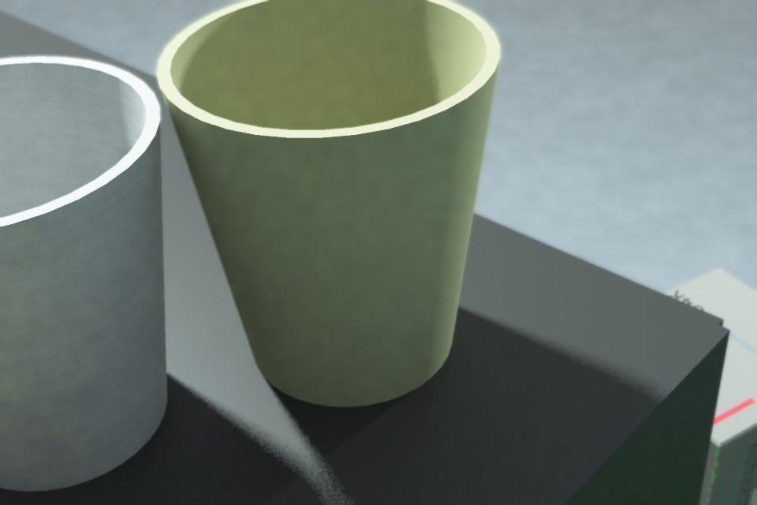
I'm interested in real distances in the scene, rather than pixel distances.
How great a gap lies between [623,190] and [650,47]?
626 millimetres

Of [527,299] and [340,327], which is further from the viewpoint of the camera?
[527,299]

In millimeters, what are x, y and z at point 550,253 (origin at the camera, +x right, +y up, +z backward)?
(51, 0, -328)

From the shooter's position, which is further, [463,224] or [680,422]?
[680,422]

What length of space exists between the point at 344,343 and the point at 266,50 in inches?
3.13

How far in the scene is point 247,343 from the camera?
301 mm

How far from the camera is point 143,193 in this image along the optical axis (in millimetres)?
231

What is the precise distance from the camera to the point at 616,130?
7.353ft

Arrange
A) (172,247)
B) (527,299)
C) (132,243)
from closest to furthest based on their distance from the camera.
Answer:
(132,243), (527,299), (172,247)

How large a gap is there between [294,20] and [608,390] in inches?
4.89

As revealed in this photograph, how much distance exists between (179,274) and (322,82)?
0.255 feet

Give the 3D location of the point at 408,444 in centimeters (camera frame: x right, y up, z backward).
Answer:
(0.7, -4.7, -26.7)

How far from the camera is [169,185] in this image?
37.0cm

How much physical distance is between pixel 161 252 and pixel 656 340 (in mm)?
133

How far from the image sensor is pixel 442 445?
26.7 centimetres

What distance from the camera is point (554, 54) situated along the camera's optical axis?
2537 millimetres

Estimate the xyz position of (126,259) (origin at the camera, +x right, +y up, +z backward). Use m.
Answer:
(-0.054, -0.002, -0.234)

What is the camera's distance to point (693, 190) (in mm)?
2047

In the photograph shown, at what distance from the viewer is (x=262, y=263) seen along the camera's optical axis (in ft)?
0.821

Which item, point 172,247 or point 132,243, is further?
point 172,247

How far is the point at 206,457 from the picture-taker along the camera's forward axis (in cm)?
26.7

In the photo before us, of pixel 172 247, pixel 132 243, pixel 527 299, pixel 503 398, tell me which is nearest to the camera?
pixel 132 243

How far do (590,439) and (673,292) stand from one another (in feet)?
0.639
